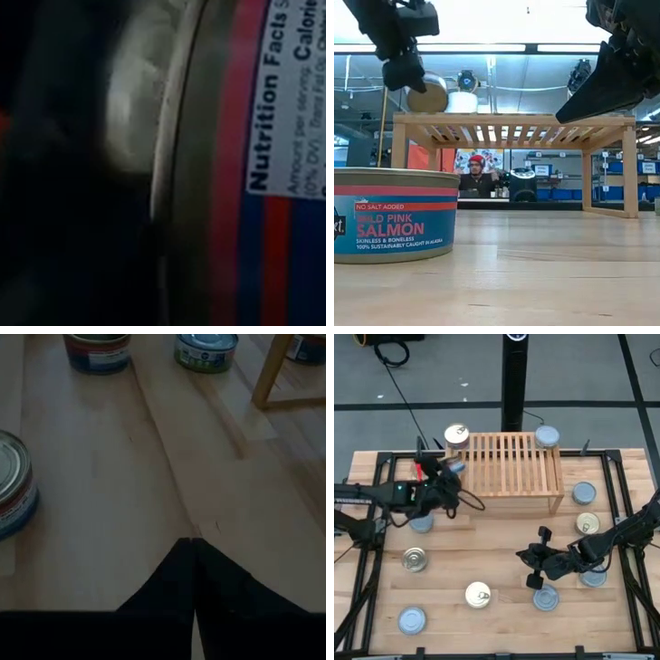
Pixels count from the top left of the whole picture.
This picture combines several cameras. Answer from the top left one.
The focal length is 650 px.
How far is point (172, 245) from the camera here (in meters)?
0.092

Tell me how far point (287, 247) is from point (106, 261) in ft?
0.083

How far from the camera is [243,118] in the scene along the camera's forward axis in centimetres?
8.9

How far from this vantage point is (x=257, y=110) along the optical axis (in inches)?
3.49

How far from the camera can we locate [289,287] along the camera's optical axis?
0.298 ft

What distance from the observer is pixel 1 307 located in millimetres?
69

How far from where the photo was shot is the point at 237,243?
0.090m

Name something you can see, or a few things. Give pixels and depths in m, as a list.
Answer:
- blue-and-red tin (299,184): 0.086 m

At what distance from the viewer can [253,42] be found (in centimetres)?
9.2

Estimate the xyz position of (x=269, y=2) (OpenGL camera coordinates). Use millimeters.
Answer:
(16, 24, -94)

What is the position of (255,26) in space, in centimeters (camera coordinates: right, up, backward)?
(1.4, 2.0, -9.3)

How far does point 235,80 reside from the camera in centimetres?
9.0
